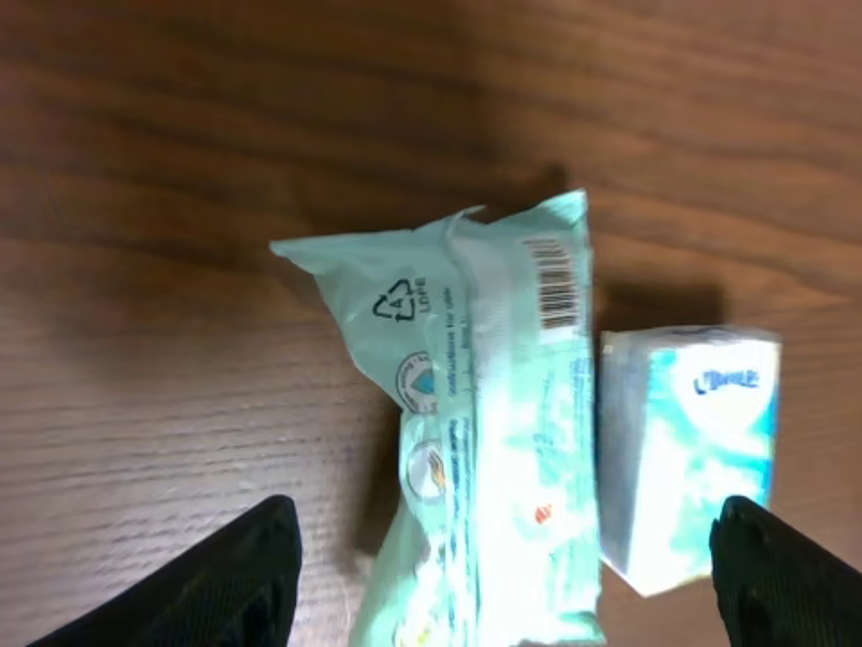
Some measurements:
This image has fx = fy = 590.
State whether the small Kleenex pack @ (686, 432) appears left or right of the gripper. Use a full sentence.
With the gripper as reference, the small Kleenex pack @ (686, 432) sits to the right.
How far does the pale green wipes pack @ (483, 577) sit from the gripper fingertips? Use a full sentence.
The pale green wipes pack @ (483, 577) lies roughly 4.3 cm from the fingertips.
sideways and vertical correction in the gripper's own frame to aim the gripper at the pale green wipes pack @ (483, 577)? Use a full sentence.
The alignment correction needed for the pale green wipes pack @ (483, 577) in the gripper's frame is 0.3 cm left and 3.7 cm down.
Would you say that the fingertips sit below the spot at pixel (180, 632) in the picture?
No.
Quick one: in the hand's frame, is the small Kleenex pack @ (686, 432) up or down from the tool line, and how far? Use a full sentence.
For the arm to point straight at the small Kleenex pack @ (686, 432), its up/down shift in the gripper's frame is 2.5 cm down.
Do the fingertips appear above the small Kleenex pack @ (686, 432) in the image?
No.
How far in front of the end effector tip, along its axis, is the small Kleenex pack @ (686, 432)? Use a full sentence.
For the fingertips to be even with the small Kleenex pack @ (686, 432), the arm must advance 6.1 cm.
